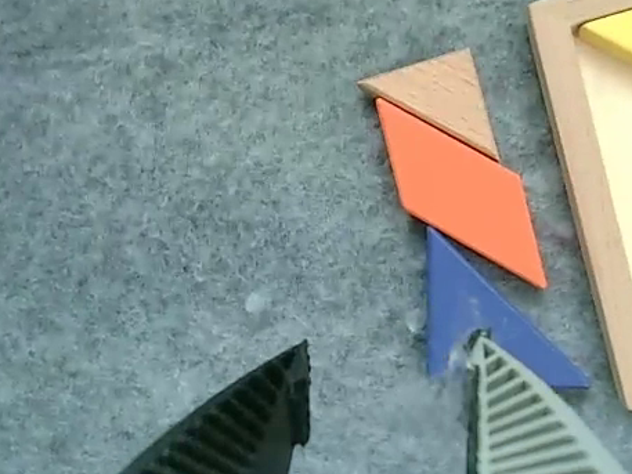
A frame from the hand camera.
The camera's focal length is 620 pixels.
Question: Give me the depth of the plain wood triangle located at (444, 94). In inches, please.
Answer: 7.3 inches

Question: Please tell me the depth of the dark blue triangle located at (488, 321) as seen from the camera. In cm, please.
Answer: 18.1 centimetres

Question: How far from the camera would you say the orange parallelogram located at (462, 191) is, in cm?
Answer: 18.4 centimetres

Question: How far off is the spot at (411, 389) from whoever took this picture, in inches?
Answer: 7.6 inches

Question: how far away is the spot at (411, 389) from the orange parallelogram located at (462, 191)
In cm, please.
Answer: 6.3 centimetres

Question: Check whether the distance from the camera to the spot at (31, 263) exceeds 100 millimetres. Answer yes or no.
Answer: yes

